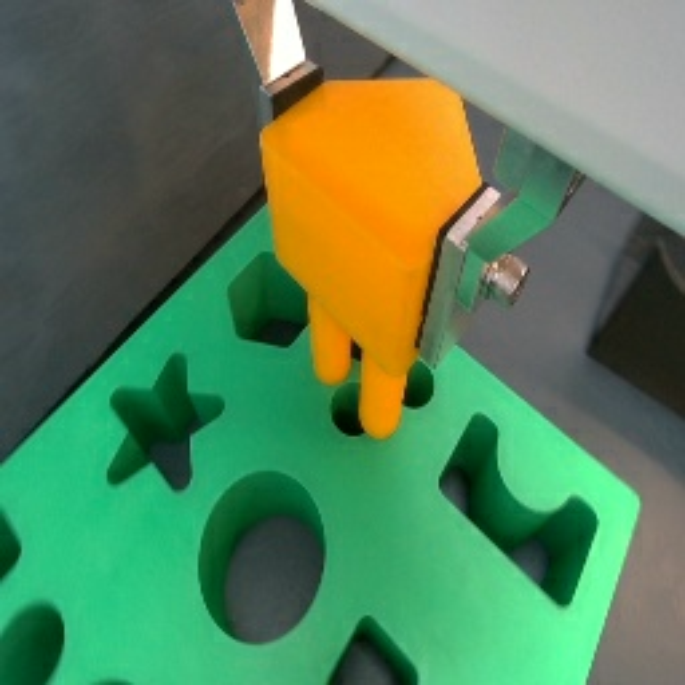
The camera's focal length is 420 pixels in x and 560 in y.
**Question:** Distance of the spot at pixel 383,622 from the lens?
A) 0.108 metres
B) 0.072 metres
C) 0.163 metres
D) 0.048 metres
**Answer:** C

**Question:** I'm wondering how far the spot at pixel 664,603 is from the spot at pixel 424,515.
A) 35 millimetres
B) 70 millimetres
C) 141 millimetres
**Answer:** C

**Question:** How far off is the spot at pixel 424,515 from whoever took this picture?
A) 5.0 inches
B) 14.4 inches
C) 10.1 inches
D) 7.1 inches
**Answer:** D

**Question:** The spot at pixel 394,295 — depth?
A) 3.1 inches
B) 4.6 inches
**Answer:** B

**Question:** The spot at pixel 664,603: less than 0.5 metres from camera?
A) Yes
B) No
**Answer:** A

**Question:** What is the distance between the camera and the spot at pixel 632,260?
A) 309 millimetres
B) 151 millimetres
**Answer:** A

